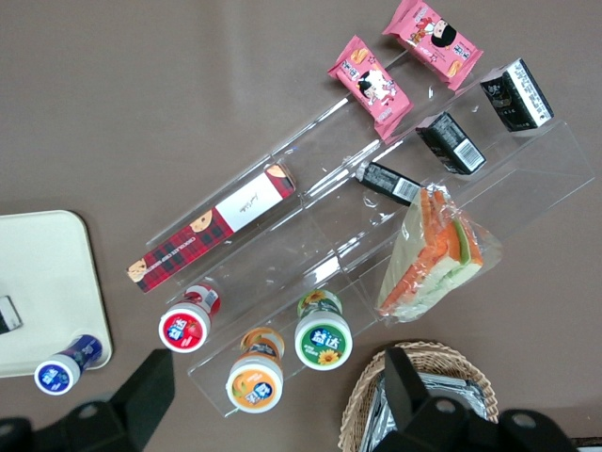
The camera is 0.547 meters above the work surface.
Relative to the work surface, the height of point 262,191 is 0.110 meters.
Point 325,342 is 0.229 meters above the work surface.
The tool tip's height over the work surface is 0.405 meters.
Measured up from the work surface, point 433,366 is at 0.039 meters.
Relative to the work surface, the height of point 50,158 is 0.000 meters.
